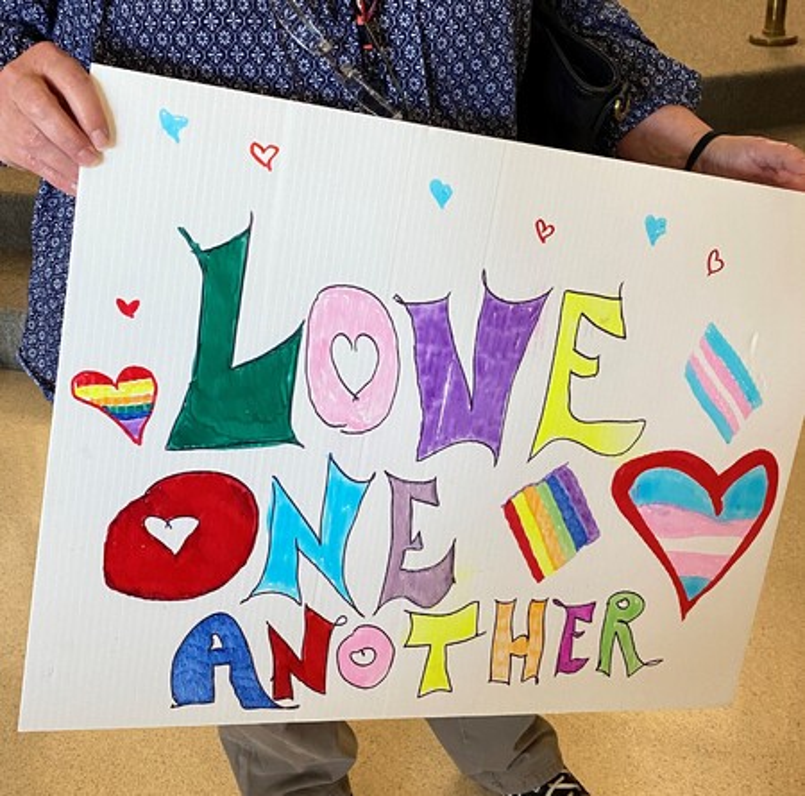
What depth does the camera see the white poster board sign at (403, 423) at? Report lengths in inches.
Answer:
64.7 inches.
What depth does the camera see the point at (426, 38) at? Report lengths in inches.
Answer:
65.6 inches.
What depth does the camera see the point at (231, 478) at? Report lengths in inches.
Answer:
63.7 inches.
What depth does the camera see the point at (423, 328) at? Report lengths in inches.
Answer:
63.9 inches.
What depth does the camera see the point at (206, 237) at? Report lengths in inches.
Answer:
60.6 inches.
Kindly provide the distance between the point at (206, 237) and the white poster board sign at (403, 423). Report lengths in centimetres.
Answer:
24.7 centimetres.
